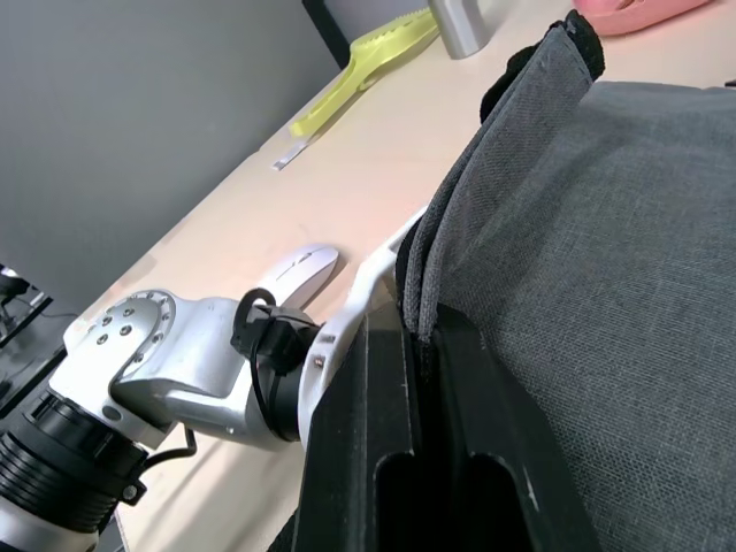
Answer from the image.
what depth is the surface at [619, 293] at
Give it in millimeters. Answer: roughly 102 mm
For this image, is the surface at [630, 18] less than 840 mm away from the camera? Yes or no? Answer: yes
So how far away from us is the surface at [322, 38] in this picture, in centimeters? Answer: roughly 89.2 cm
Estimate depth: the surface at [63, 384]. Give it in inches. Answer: roughly 8.1 in
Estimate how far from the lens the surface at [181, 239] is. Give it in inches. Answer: roughly 25.0 in
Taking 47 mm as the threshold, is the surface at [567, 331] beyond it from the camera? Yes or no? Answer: yes
